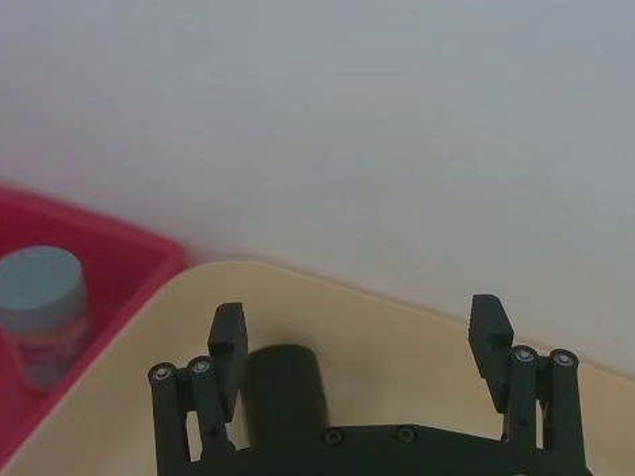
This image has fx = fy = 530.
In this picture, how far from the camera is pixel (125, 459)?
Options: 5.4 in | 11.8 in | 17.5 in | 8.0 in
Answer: 11.8 in
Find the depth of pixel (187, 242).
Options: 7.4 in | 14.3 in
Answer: 14.3 in
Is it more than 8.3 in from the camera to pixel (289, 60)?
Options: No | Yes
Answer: Yes
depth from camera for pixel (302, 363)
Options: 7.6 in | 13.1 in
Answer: 13.1 in
